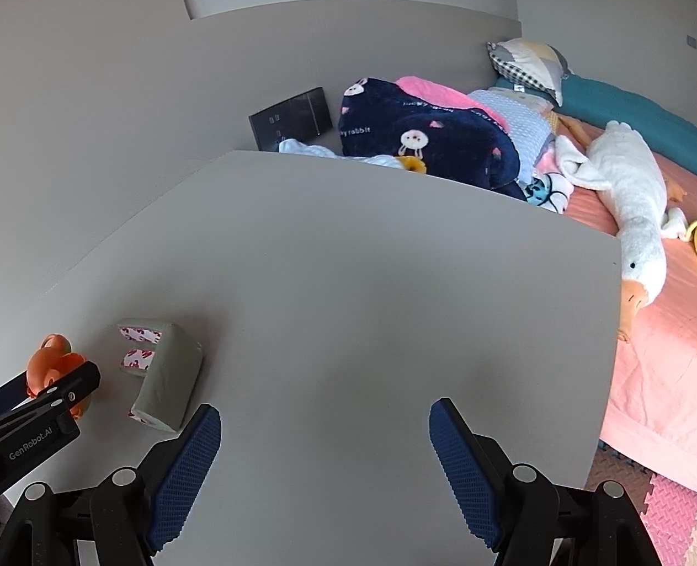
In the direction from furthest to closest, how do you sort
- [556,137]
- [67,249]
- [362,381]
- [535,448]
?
[556,137] > [67,249] > [362,381] > [535,448]

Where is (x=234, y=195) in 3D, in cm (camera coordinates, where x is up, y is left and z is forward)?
(9.6, 12.0, 34.3)

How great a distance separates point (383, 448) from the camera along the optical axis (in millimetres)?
140

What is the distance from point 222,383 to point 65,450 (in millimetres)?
132

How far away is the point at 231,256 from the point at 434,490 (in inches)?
8.70

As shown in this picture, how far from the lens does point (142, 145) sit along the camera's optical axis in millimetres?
344

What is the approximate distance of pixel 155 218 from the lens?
0.346 metres

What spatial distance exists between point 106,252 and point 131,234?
0.120 ft

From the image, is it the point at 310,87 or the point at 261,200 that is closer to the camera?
the point at 261,200

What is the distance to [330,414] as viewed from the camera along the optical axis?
156 mm

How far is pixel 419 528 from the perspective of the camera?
0.111m

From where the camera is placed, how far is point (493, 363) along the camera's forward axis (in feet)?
0.533

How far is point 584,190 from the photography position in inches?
29.45

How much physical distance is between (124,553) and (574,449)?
0.176 m

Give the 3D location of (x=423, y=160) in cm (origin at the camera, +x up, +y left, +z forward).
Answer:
(17.8, -10.9, 45.9)

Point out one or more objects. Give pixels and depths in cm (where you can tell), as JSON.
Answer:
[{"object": "toy", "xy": [49, 366], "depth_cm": 14.2}, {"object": "corner guard", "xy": [165, 374], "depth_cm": 15.3}, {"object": "pink sheet", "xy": [684, 363]}, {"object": "white goose plush", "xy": [629, 197]}, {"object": "navy blanket", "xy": [430, 137], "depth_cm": 45.4}]

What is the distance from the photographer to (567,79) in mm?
1217

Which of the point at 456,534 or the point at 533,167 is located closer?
the point at 456,534
